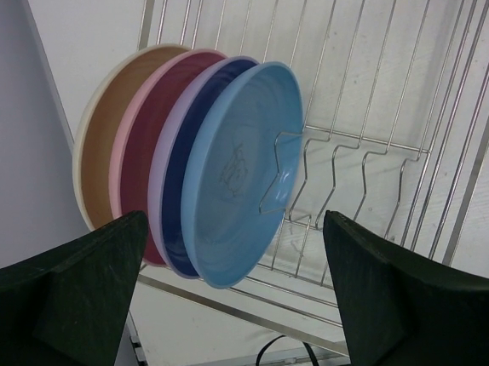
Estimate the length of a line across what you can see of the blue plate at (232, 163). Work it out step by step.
Actual size ≈ 17.4 cm
Edge pixels: (204, 280), (277, 63)
Size in the image = √((277 − 204)² + (280 − 63)²) = 229 px
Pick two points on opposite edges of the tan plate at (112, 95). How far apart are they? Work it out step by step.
Actual size ≈ 13.1 cm
Edge pixels: (79, 208), (150, 47)
Size in the image = √((150 − 79)² + (208 − 47)²) = 176 px
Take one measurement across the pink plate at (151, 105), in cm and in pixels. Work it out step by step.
Actual size ≈ 12.9 cm
Edge pixels: (111, 210), (191, 51)
Size in the image = √((191 − 111)² + (210 − 51)²) = 178 px
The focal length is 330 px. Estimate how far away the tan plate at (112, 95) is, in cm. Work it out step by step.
Distance = focal length × actual size / size in the image = 330 × 13.1 / 176 = 24.6 cm
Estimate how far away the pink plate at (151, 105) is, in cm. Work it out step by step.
Distance = focal length × actual size / size in the image = 330 × 12.9 / 178 = 23.9 cm
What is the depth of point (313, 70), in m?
0.37
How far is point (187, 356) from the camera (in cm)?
44.9
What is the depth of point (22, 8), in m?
0.47
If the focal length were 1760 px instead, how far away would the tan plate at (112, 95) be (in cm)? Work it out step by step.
Distance = focal length × actual size / size in the image = 1760 × 13.1 / 176 = 131.0 cm
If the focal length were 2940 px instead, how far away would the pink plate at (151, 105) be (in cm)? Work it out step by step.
Distance = focal length × actual size / size in the image = 2940 × 12.9 / 178 = 213.1 cm
